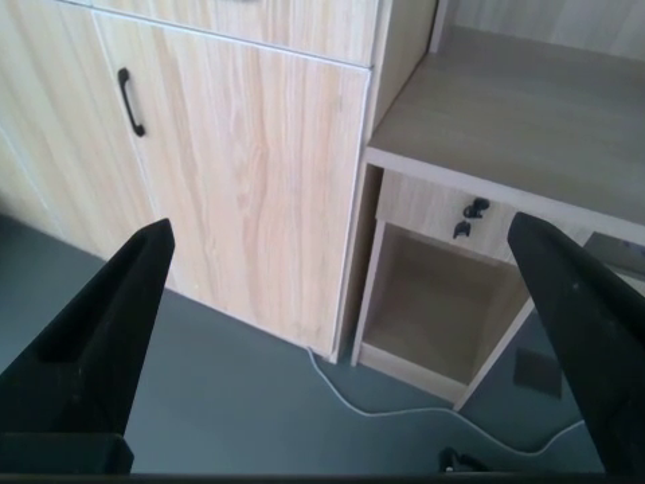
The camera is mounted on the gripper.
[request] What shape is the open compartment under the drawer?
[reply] The open compartment is rectangular, like a box.
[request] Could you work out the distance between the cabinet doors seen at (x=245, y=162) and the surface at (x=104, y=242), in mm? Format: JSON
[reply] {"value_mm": 573}
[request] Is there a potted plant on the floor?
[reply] No, there isn't.
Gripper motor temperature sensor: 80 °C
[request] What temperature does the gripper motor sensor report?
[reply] The gripper motor sensor reports 80 °C.
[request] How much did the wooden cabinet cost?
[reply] I can't tell the cabinet's price from a photo.
